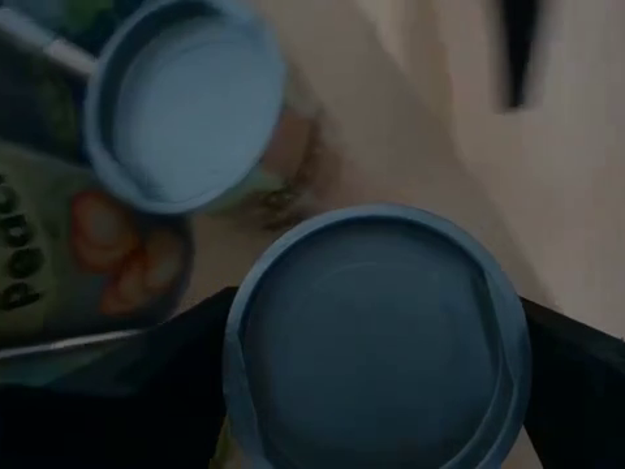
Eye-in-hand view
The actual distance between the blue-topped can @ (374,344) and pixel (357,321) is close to 6 mm.
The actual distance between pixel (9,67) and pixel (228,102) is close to 91 mm.
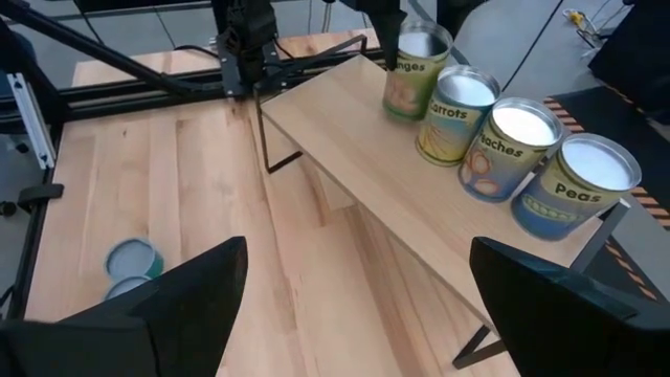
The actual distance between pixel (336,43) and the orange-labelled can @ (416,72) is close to 506 mm.
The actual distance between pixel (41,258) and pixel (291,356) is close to 384 mm.
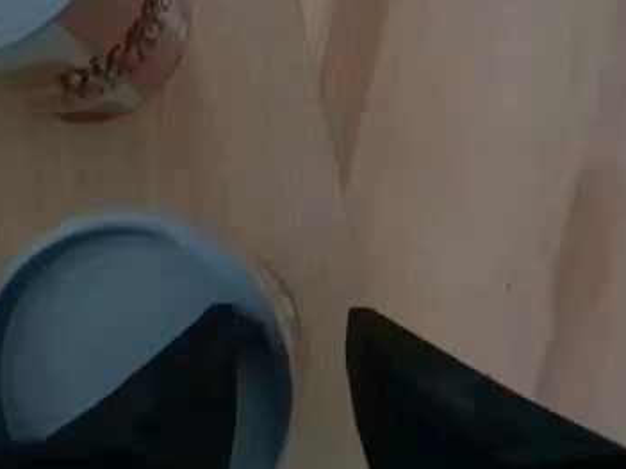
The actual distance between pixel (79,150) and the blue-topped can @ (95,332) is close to 78 mm.
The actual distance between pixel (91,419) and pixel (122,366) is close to 47 mm.
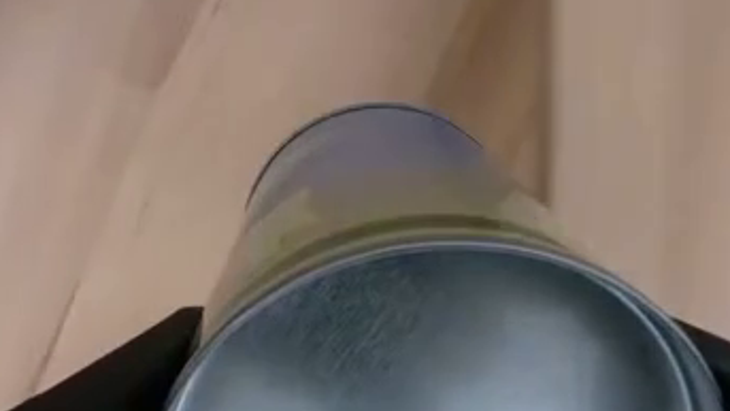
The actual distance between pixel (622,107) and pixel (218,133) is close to 187 mm.
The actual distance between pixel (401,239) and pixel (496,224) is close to 14 mm.
